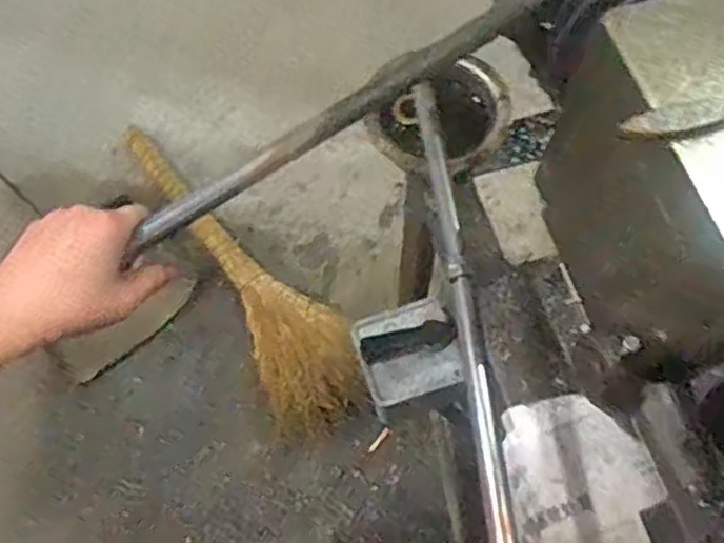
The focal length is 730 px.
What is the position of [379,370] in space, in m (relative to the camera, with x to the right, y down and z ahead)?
(0.017, 0.095, 0.698)

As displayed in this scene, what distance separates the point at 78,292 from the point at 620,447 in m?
0.425

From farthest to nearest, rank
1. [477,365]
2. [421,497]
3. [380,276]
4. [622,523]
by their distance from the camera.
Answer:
1. [380,276]
2. [421,497]
3. [622,523]
4. [477,365]

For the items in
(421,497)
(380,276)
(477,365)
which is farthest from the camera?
(380,276)

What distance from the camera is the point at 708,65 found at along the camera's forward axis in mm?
396

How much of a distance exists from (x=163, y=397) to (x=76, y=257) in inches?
40.14

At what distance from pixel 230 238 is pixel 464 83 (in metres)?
0.809

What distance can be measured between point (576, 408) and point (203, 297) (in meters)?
0.956

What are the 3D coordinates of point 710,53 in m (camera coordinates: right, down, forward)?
(0.190, -0.119, 0.400)

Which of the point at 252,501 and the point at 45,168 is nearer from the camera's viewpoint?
the point at 252,501

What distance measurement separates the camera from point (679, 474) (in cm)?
47.8

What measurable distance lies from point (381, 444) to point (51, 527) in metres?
0.623

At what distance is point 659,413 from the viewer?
0.502 meters

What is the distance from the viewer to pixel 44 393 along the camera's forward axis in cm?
135.6

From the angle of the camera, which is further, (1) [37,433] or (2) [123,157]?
(2) [123,157]

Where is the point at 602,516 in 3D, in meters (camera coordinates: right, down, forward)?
(0.190, 0.193, 0.580)

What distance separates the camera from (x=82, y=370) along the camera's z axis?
1.354 meters

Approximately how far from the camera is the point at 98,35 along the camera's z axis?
4.901 ft

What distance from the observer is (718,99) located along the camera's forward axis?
0.386 m

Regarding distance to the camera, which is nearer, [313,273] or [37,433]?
[37,433]

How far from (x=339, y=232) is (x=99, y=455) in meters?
0.632

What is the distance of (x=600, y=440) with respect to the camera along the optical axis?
59.6 cm

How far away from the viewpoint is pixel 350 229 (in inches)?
59.25
